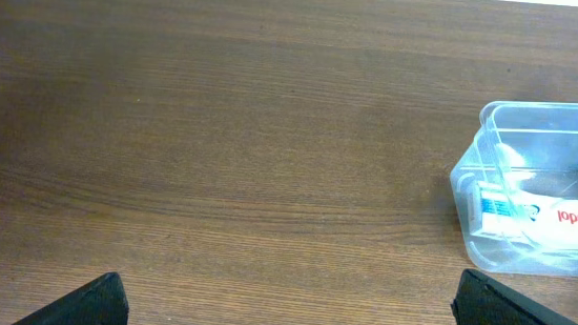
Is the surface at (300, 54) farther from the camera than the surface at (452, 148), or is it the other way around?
The surface at (300, 54)

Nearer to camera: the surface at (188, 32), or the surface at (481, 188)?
The surface at (481, 188)

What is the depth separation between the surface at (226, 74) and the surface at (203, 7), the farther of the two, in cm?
7.1 centimetres

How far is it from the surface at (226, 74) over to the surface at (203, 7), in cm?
14.4 centimetres

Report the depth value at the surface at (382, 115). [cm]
41.1 centimetres

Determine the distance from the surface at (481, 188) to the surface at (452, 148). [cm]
9.4 centimetres

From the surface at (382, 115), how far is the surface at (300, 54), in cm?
14.2 centimetres

